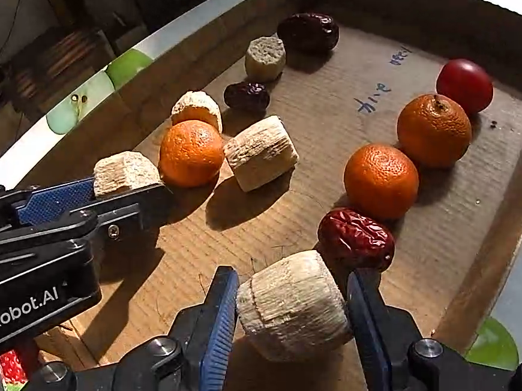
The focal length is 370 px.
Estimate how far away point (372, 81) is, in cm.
21.0
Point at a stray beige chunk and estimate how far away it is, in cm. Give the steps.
Position in the image: (290, 306)
Edge pixels: (244, 331), (339, 290)
Size in the image = √((339 - 244)² + (331 - 290)²) = 103 px
Real size ≈ 3.3 cm
Depth = focal length × real size / size in the image = 370 × 3.3 / 103 = 11.9 cm
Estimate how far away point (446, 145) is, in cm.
15.1
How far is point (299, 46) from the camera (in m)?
0.231
